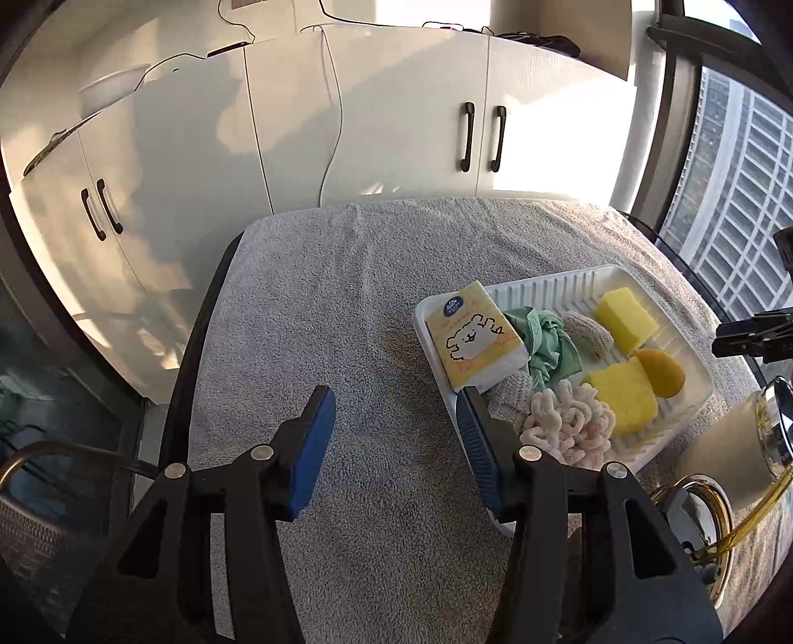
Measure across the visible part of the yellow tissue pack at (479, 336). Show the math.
True size: about 5.1 cm
Edge pixels: (441, 362), (506, 319)
Size in the image = sqrt((506 - 441)^2 + (362 - 319)^2) = 78 px
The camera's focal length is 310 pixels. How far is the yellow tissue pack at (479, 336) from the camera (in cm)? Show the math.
Depth = focal length * true size / size in the image = 310 * 5.1 / 78 = 20.3 cm
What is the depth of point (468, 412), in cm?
10.2
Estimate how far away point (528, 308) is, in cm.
22.7
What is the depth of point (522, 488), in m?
0.07
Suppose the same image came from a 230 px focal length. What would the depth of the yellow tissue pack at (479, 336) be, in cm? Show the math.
Depth = focal length * true size / size in the image = 230 * 5.1 / 78 = 15.0 cm
